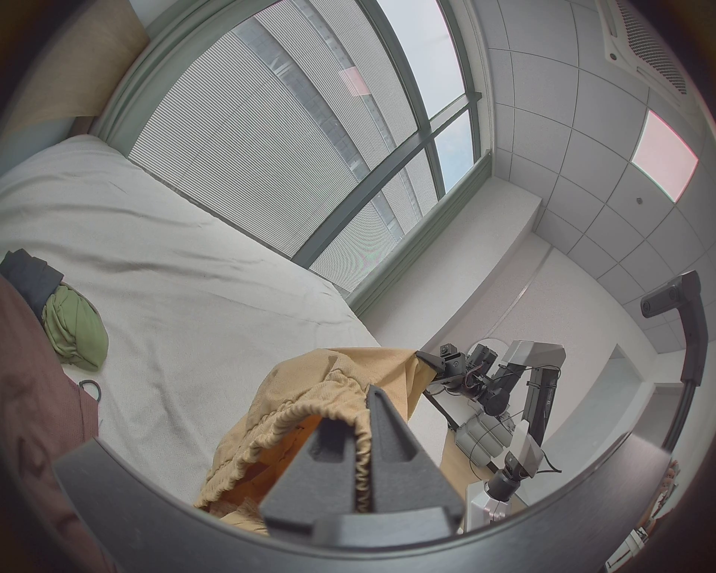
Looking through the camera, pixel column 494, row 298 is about 7.8 ft away.
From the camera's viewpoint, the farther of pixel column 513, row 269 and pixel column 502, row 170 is pixel column 513, row 269.
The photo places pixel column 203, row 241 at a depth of 2.0 ft.
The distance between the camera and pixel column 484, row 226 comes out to 6.8 ft.
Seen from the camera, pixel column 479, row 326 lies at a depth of 7.8 ft.
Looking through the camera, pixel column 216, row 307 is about 1.4 ft away.
